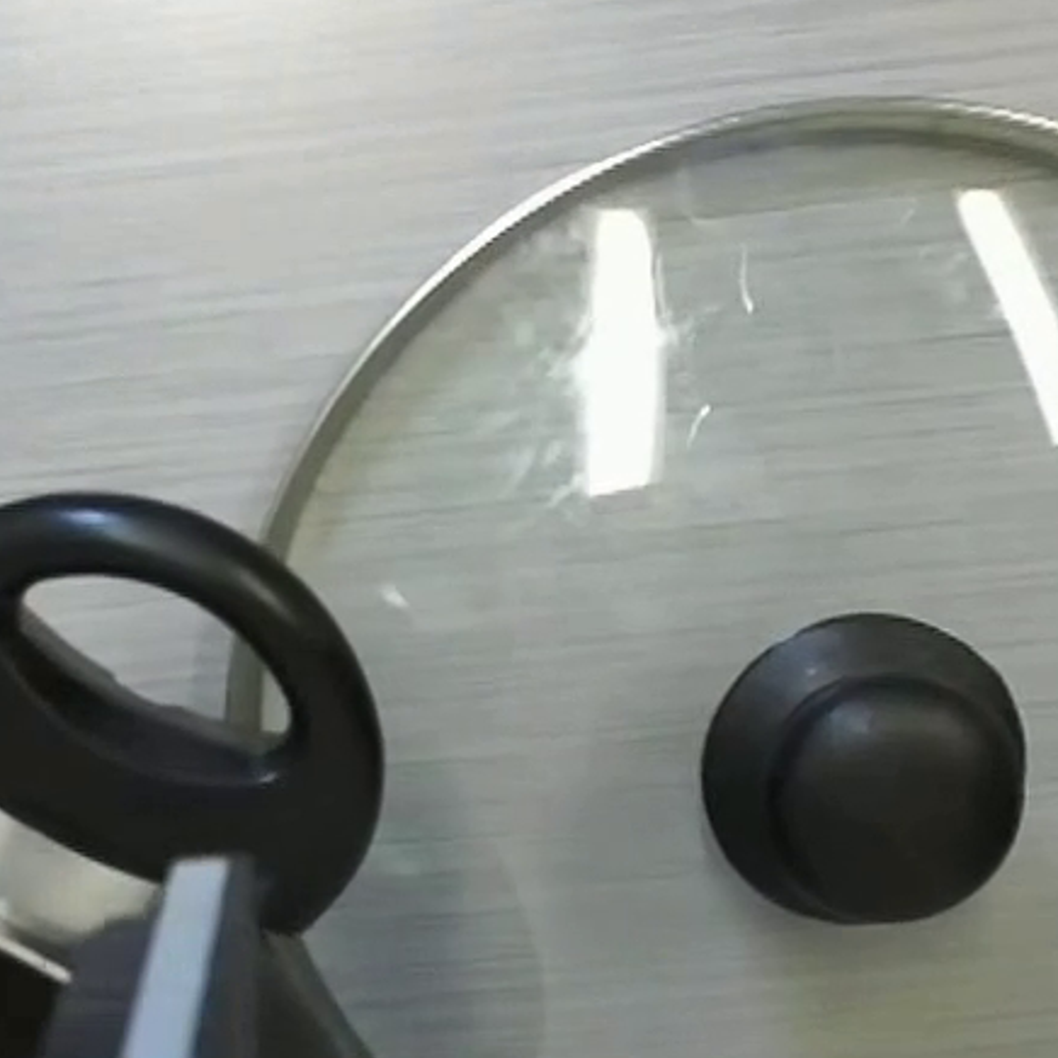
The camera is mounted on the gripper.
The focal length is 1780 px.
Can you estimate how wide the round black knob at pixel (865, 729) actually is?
6.1 centimeters
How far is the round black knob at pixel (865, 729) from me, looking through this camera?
33.1 centimeters
